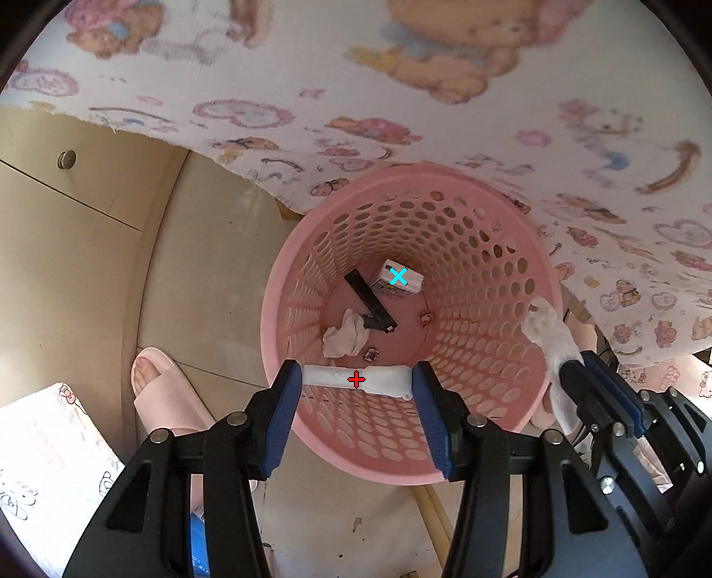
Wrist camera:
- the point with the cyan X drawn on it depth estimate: 32.1 centimeters
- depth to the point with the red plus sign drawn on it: 11.8 centimeters
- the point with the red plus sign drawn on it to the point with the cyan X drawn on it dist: 21.7 centimeters
